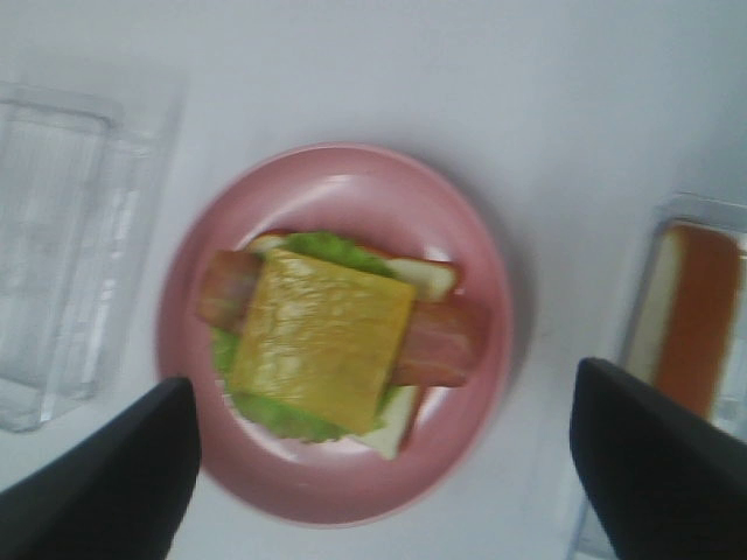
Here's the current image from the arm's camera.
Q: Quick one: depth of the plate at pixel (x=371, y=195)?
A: ~34.5cm
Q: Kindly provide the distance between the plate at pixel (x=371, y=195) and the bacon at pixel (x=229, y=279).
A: ~9.6cm
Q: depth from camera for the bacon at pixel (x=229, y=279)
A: ~33.1cm
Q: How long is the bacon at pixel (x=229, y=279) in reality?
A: ~4.4cm
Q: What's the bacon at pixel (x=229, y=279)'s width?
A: ~3.1cm
